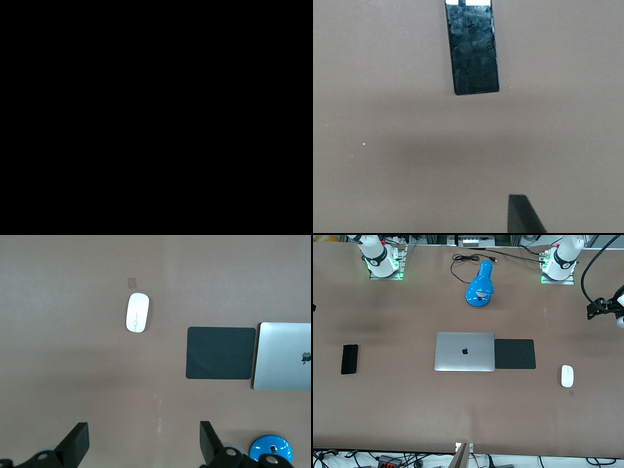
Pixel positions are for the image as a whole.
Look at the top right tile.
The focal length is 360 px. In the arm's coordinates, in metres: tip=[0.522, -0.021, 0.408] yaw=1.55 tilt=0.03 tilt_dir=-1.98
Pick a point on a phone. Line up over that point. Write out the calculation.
Phone: pixel (472, 43)
Going straight down, the gripper lands at: (429, 84)
Offset right in the picture ~ 0.069 m
Offset up in the picture ~ 0.065 m
Picture right, in the arm's axes = (cos(yaw), sin(yaw)) = (cos(1.55), sin(1.55)) = (0.021, 1.000)
Picture up, in the arm's axes = (-sin(yaw), cos(yaw)) = (-1.000, 0.021)
Move = offset right * picture right + offset up * picture up = 0.069 * (0.021, 1.000) + 0.065 * (-1.000, 0.021) = (-0.064, 0.070) m
New position = tip + move = (0.522, -0.021) + (-0.064, 0.070) = (0.458, 0.049) m
Distance to move = sqrt((-0.064)**2 + 0.070**2) = 0.095 m
Lined up before moving (within 0.02 m)? 0.095 >= 0.02, so no
